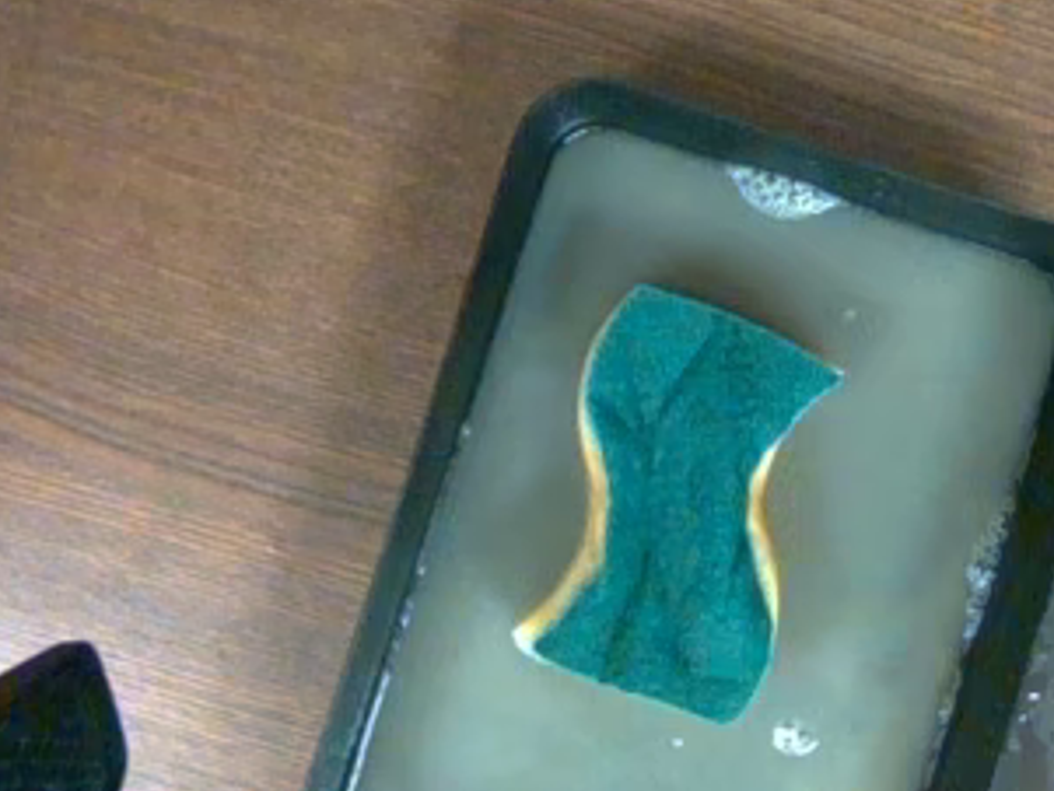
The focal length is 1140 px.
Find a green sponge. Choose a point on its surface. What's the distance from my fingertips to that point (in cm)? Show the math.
Where the fingertips would meet: at (674, 701), depth ~ 9.5 cm
Green sponge: at (656, 617), depth ~ 32.7 cm
Forward = object depth - fingertip depth = 32.7 - 9.5 = 23.2 cm
Right of the fingertips ~ -0.7 cm
Down from the fingertips ~ 5.8 cm
Total distance = sqrt(forward**2 + right**2 + down**2) = sqrt(23.2**2 + (-0.7)**2 + 5.8**2) = 23.9 cm
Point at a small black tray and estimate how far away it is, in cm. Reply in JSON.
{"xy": [593, 106], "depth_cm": 36.1}
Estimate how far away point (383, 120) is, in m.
0.370
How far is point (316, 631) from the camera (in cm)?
35.7
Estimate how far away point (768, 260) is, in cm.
36.6
